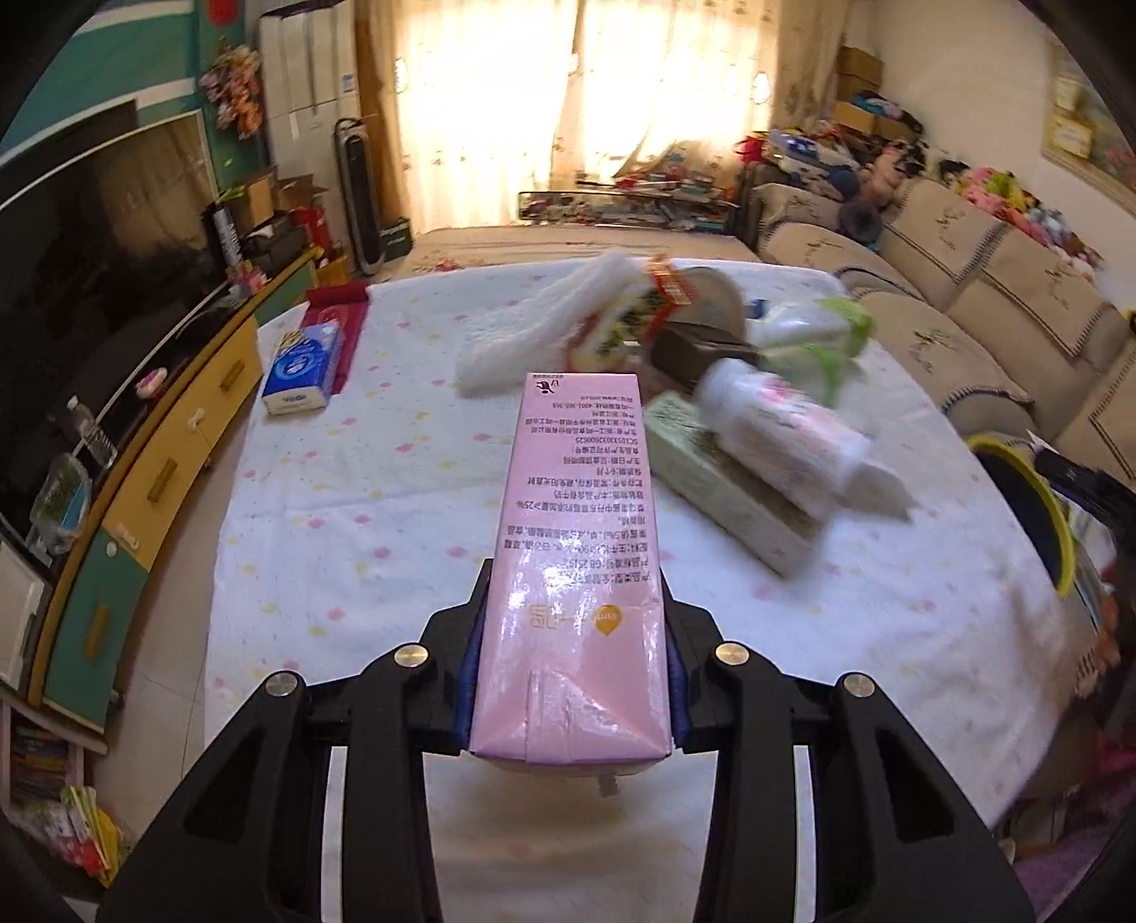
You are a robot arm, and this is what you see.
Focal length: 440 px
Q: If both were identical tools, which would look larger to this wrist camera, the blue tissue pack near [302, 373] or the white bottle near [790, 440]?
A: The white bottle.
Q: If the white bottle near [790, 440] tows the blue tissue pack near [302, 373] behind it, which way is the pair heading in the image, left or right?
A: Right.
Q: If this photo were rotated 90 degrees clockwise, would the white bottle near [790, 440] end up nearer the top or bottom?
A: Bottom.
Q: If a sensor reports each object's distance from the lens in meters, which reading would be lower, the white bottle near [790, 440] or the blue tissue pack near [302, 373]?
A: The white bottle.
